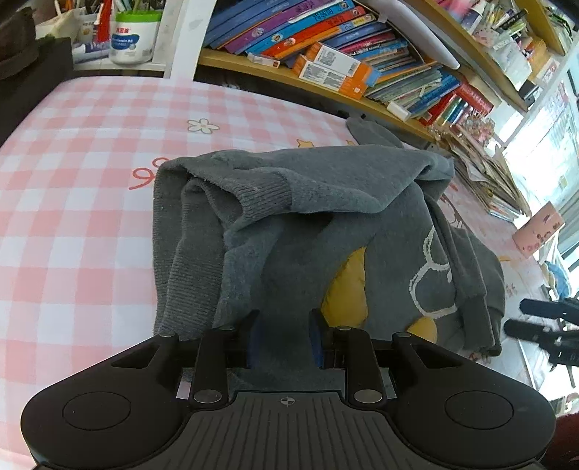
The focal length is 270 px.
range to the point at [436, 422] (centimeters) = 4.3
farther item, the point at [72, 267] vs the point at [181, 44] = point at [181, 44]
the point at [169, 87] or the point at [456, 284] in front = point at [456, 284]
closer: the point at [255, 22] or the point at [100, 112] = point at [100, 112]
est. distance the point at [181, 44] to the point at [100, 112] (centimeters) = 17.2
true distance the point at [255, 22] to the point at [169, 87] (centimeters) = 20.9
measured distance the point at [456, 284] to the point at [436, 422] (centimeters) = 23.9
